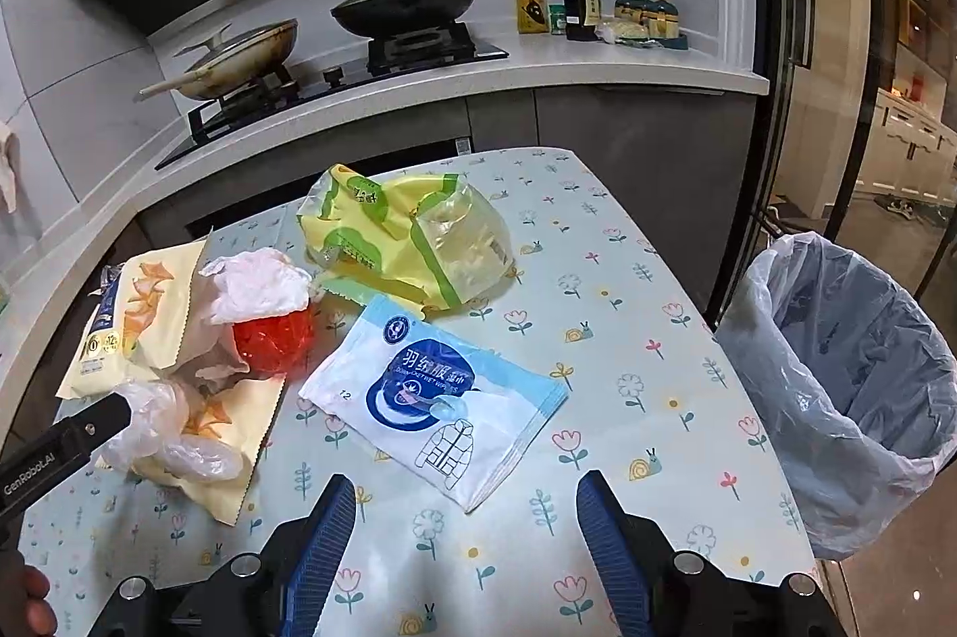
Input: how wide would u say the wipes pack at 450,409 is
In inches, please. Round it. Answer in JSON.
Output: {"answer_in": 3}
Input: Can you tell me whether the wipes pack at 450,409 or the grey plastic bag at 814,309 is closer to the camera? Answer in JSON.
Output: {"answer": "wipes pack"}
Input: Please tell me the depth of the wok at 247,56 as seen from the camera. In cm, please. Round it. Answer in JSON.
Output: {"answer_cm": 58}
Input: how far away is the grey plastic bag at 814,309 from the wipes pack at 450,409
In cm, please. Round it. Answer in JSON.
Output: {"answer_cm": 42}
